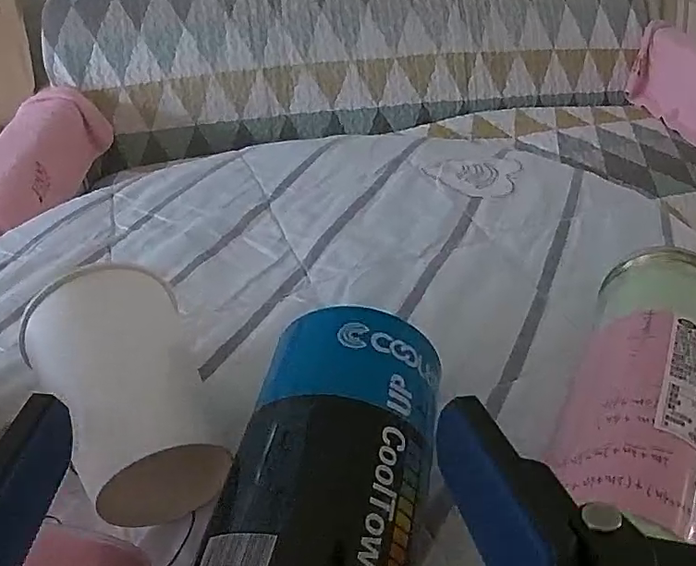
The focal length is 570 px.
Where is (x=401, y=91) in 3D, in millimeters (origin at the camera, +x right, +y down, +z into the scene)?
(136, -449, 1298)

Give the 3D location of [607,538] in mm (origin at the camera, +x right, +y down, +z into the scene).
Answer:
(42, 39, 76)

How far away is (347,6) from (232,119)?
15.01 inches

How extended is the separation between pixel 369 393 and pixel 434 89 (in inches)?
49.27

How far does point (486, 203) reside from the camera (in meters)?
0.36

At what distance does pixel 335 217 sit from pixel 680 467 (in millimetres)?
263

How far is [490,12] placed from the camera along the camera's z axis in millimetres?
1257

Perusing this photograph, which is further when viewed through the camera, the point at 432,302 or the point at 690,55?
the point at 690,55

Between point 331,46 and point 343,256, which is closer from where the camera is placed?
point 343,256

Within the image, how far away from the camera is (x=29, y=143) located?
0.91 m

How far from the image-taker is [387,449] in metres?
0.17

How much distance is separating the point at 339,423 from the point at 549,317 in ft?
0.51

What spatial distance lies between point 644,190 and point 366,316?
40.34 inches

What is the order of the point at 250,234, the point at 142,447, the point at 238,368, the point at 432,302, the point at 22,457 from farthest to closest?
the point at 250,234
the point at 432,302
the point at 238,368
the point at 142,447
the point at 22,457

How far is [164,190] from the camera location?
0.40m

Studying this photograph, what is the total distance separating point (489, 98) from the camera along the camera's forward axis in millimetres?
1337

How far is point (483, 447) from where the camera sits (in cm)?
10.2

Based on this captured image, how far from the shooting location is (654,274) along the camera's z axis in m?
0.21

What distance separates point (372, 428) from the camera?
6.60 inches

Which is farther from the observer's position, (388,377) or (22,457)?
(388,377)

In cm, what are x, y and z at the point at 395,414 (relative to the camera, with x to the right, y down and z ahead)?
(1.5, 4.1, 17.5)

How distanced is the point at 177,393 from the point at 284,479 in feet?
0.19

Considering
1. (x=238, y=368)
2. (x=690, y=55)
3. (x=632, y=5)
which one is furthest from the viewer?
(x=632, y=5)
